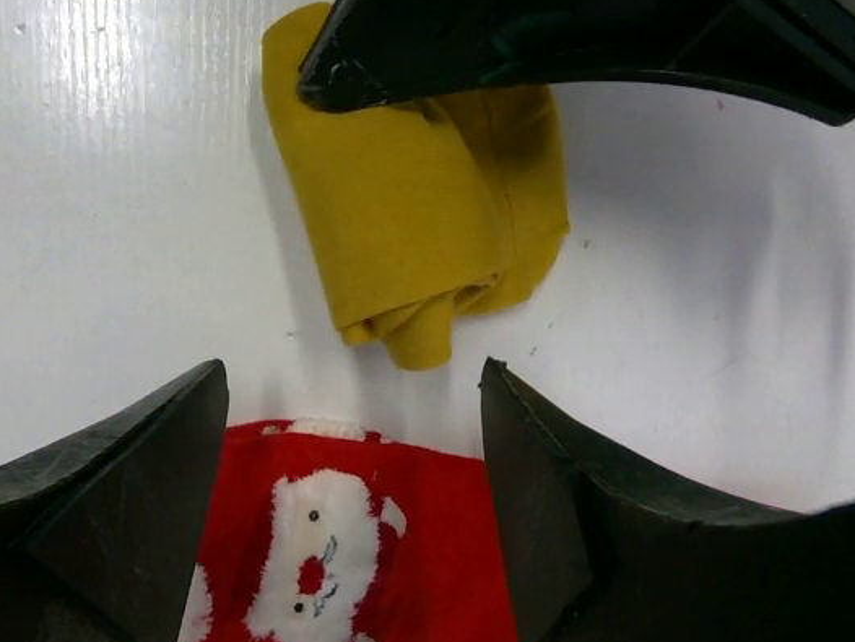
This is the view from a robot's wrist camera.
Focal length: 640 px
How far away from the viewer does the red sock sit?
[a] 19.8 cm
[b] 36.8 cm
[a]
